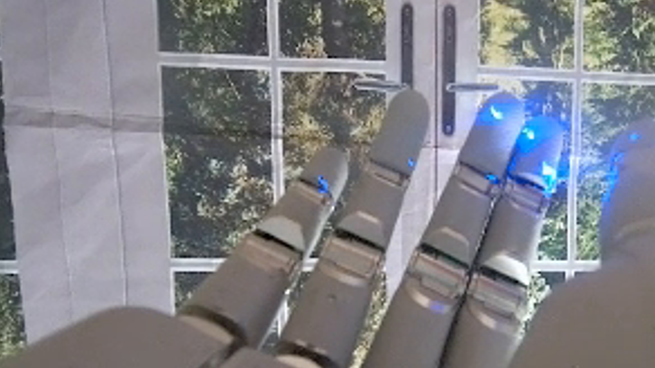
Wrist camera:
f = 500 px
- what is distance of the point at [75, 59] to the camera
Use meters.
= 0.594
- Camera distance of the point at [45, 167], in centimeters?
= 59.7
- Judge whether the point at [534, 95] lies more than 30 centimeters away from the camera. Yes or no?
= Yes
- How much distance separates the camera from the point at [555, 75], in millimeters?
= 537
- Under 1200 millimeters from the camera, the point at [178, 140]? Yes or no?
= Yes
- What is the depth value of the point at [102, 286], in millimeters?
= 590
